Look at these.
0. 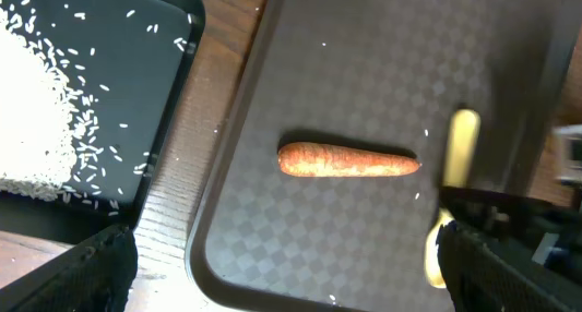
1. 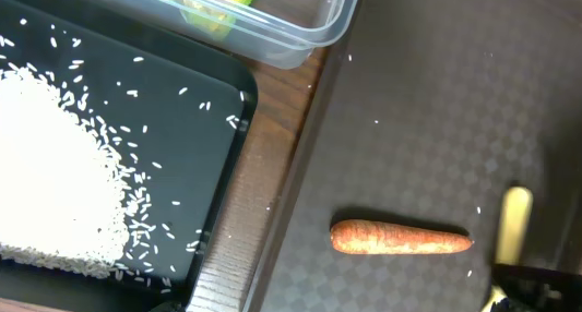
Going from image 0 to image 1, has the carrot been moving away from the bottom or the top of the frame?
the top
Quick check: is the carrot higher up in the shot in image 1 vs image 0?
no
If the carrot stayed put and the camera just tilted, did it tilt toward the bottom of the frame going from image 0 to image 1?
no
